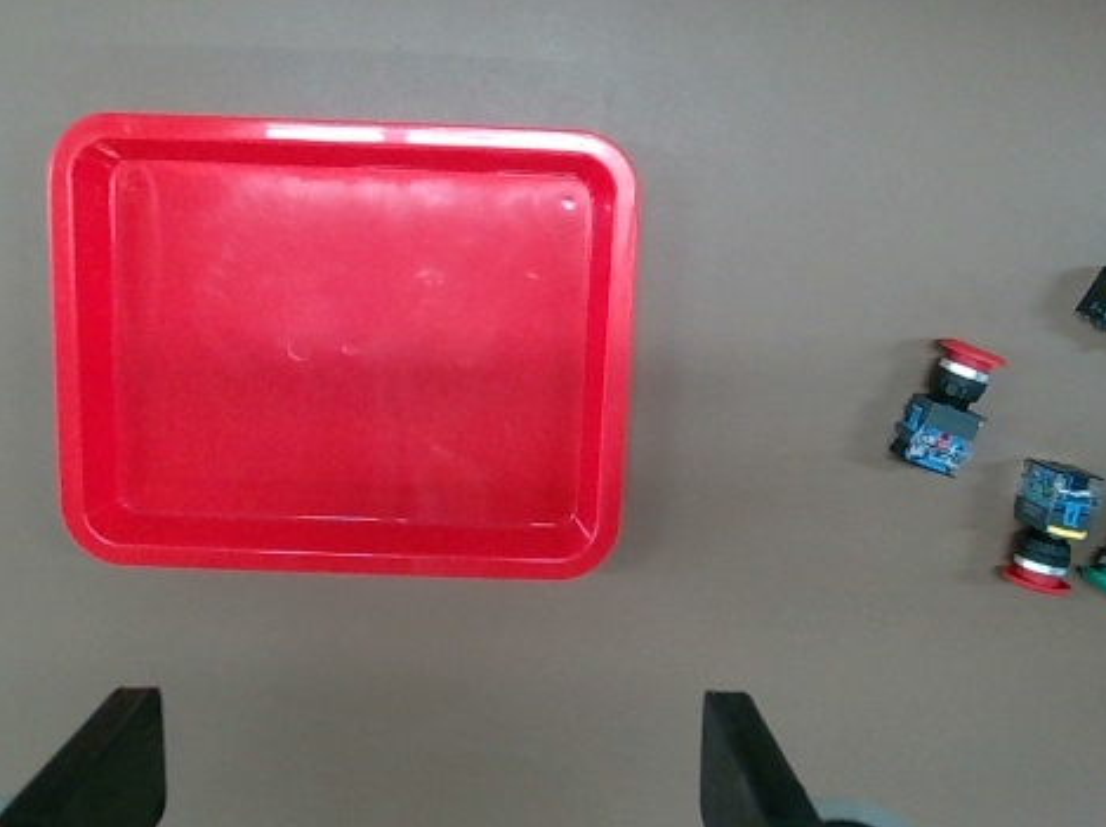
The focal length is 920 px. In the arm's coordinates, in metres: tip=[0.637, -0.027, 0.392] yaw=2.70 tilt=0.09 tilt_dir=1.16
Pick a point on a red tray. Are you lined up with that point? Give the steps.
Red tray: pixel (347, 338)
Spot straight below the gripper: (474, 350)
Error right in the image ≈ -0.076 m
Error up in the image ≈ 0.009 m
Image right, in the arm's axes = (cos(yaw), sin(yaw)) = (cos(2.70), sin(2.70)) = (-0.904, 0.427)
Image up, in the arm's axes = (-sin(yaw), cos(yaw)) = (-0.427, -0.904)
Move = error right * image right + error up * image up = -0.076 * (-0.904, 0.427) + 0.009 * (-0.427, -0.904) = (0.065, -0.041) m
New position = tip + move = (0.637, -0.027) + (0.065, -0.041) = (0.702, -0.068) m
Distance to move = sqrt(0.065^2 + (-0.041)^2) = 0.077 m
Lined up (within 0.02 m)? 0.077 >= 0.02, so no
